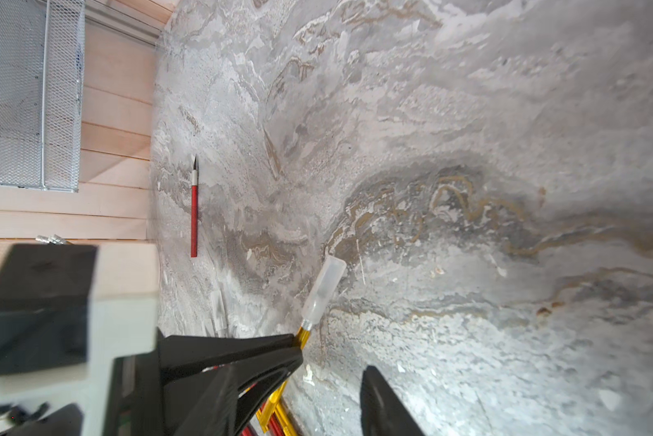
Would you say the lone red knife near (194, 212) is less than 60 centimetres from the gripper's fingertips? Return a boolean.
True
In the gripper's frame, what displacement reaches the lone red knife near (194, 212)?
15.6 centimetres to the left, 7.6 centimetres down, 30.3 centimetres forward
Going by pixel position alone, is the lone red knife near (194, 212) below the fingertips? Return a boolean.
False
